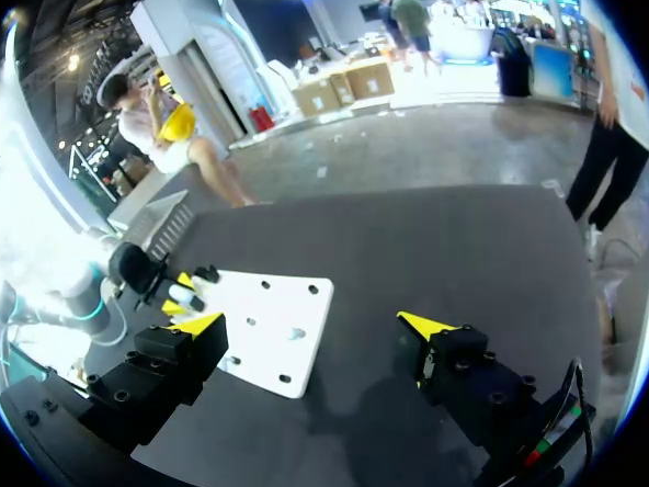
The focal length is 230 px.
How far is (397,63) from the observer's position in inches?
108.84

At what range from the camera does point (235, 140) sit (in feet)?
11.203

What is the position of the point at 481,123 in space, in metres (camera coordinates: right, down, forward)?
(1.452, -1.085, 1.556)

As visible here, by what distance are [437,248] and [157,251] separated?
604mm

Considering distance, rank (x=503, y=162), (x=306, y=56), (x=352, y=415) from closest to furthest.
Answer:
(x=352, y=415), (x=503, y=162), (x=306, y=56)

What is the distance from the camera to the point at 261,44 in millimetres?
2679

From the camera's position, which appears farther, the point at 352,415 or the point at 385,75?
the point at 385,75

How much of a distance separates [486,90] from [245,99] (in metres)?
3.404

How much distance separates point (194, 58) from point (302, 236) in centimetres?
374.9

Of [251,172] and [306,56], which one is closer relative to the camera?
[251,172]

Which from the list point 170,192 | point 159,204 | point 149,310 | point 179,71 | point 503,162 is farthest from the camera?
point 179,71

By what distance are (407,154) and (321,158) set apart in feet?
2.722

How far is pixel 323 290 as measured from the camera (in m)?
0.297

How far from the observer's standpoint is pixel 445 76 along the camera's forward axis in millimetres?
2351

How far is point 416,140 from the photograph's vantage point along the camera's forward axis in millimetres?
1750

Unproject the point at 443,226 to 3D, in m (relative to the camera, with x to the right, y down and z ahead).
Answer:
(0.168, -0.023, 0.297)

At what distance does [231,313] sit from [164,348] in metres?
0.289

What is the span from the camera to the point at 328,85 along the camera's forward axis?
2.492 metres

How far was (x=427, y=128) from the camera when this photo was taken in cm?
181.6

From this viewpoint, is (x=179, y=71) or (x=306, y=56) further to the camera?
(x=306, y=56)

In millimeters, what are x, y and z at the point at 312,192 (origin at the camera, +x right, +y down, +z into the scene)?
(-90, -400, 1798)

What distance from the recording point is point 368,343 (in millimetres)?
239

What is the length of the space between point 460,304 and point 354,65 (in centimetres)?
342.1
